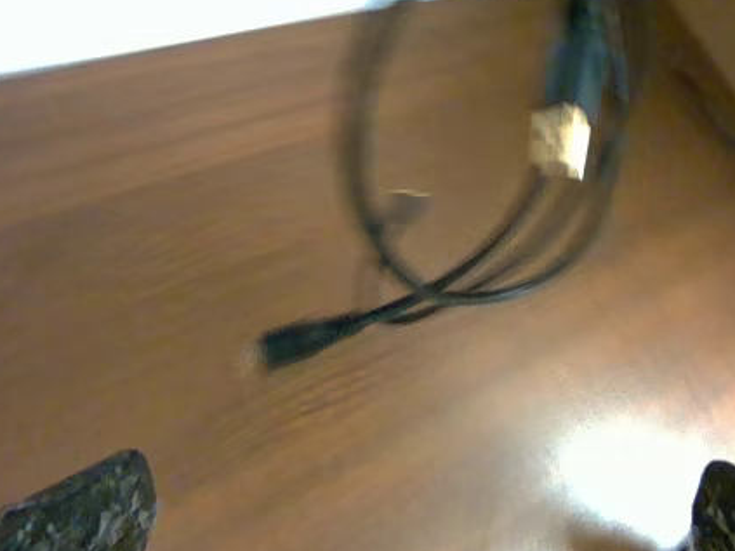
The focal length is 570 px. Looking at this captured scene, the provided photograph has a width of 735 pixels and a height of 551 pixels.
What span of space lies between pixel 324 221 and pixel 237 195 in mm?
90

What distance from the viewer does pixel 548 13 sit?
0.816 m

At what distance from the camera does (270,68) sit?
65.9 cm

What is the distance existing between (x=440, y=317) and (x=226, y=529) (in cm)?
28.1

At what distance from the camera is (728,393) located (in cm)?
64.8

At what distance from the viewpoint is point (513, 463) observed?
554 mm

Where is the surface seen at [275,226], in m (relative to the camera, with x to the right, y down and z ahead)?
(-0.091, -0.049, 0.590)

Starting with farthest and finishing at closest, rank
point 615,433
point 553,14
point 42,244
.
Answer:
point 553,14 → point 615,433 → point 42,244

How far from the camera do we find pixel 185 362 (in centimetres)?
52.2

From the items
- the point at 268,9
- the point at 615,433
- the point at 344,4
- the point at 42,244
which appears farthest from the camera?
the point at 344,4

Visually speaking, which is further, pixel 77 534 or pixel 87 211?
pixel 87 211

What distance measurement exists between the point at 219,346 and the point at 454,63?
1.528 feet

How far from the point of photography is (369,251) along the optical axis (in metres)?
0.605

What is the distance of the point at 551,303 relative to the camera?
2.079 ft

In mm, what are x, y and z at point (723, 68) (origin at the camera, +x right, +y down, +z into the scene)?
(586, -342, 867)

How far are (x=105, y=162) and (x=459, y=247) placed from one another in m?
0.366

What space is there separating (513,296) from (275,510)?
330 millimetres

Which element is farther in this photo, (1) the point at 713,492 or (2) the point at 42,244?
(2) the point at 42,244

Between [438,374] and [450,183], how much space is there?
0.752 feet

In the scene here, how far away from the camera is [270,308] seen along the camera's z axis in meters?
0.557

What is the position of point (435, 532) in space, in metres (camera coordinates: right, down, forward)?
(0.064, 0.239, 0.514)

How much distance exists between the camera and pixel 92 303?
0.524 meters

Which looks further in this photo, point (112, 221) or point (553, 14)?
point (553, 14)
